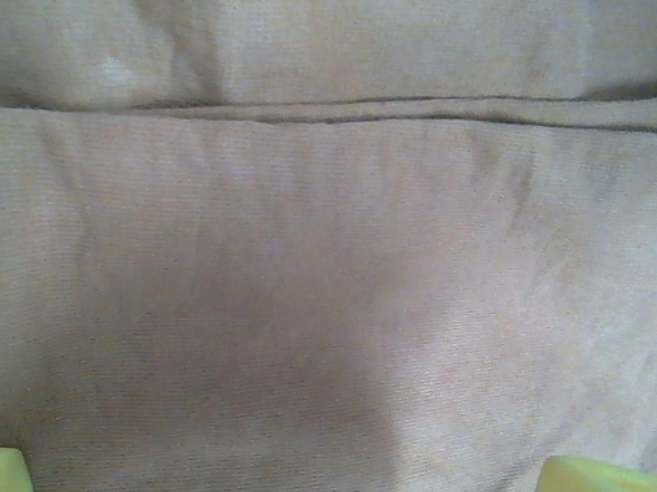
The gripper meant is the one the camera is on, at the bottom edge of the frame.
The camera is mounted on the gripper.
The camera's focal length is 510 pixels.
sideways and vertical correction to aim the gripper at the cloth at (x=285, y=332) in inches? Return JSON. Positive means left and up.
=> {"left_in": 0.0, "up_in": 0.4}
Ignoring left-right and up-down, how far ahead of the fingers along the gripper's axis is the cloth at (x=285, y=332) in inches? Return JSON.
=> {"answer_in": 1.4}
